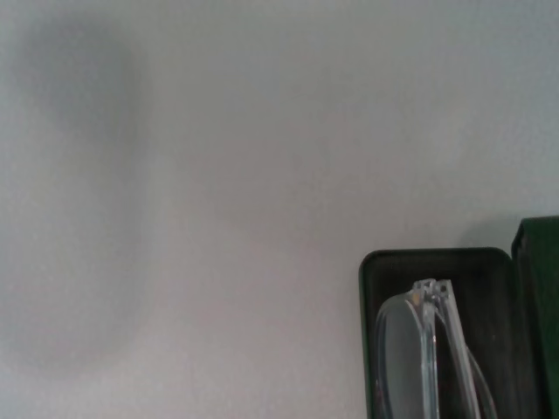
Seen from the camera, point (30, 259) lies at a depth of 261 millimetres.
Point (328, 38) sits 291 millimetres from the camera.
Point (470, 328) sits 238 millimetres from the camera.
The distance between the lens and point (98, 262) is 261 millimetres.
